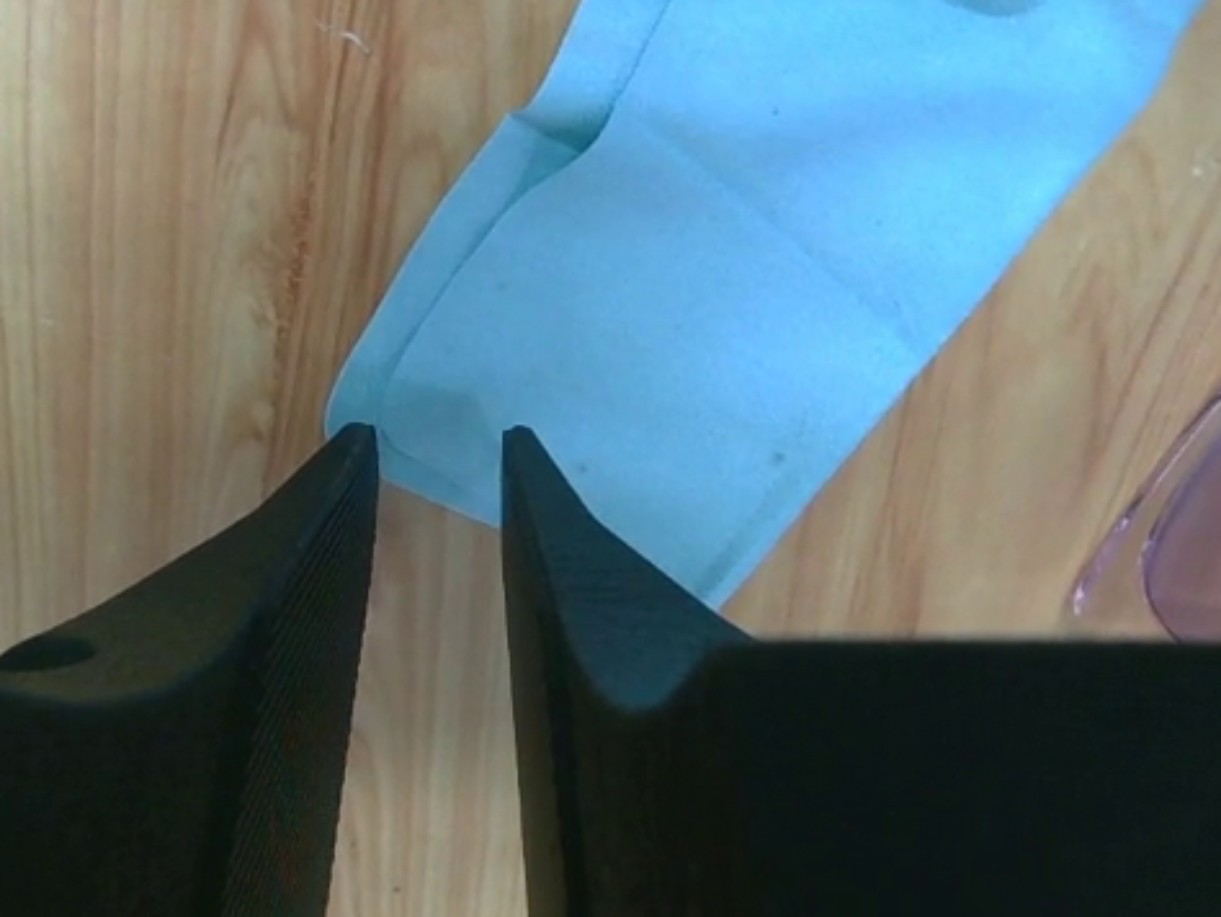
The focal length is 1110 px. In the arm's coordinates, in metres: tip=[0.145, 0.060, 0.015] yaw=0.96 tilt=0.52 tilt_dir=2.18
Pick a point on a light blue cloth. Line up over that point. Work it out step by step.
Light blue cloth: at (853, 70)
Going straight down, the gripper lands at: (428, 442)
Error right in the image ≈ 0.054 m
Error up in the image ≈ 0.050 m
Image right, in the arm's axes = (cos(yaw), sin(yaw)) = (cos(0.96), sin(0.96)) = (0.574, 0.819)
Image up, in the arm's axes = (-sin(yaw), cos(yaw)) = (-0.819, 0.574)
Move = error right × image right + error up × image up = 0.054 × (0.574, 0.819) + 0.050 × (-0.819, 0.574) = (-0.010, 0.073) m
New position = tip + move = (0.145, 0.060) + (-0.010, 0.073) = (0.135, 0.133) m
Length of the move = √((-0.010)² + 0.073²) = 0.074 m
Lined up before the move (within 0.02 m)? 0.074 ≥ 0.02, so no
